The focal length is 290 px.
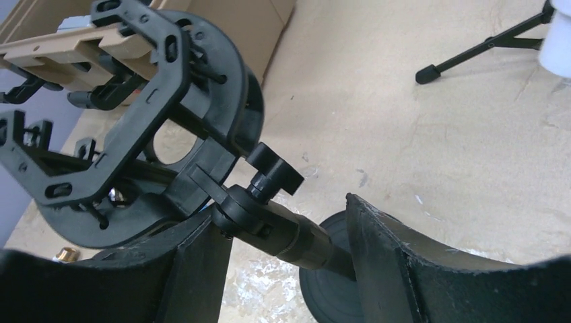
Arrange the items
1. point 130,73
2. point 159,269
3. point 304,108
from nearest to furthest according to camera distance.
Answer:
point 159,269, point 130,73, point 304,108

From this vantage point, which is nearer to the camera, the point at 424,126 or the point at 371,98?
the point at 424,126

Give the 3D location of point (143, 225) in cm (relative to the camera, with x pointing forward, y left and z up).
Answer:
(11.3, 5.8, -2.3)

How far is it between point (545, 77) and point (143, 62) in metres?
0.368

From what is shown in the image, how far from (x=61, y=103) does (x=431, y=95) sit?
2.328 ft

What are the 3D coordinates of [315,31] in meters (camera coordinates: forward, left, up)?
(0.399, -0.034, 0.184)

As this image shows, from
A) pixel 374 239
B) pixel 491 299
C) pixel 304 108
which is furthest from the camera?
pixel 304 108

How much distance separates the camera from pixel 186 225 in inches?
4.04

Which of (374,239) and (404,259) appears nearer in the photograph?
(404,259)

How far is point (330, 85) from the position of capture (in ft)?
1.150

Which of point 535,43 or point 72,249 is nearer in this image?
point 535,43

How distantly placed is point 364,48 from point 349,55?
0.020 meters

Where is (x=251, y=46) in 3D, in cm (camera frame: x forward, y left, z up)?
(36.1, 4.9, 14.7)

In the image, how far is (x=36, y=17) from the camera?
0.488 meters

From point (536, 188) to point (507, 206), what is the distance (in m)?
0.025

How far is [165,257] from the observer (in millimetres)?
73

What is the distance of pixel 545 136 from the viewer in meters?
0.233

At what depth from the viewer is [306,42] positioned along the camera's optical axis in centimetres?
39.9

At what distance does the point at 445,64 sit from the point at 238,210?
25.9 cm

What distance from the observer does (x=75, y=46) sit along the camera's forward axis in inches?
11.42

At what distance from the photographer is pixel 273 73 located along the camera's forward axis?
402 mm

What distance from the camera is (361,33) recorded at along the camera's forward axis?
361mm

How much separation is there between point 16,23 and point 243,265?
1.800ft
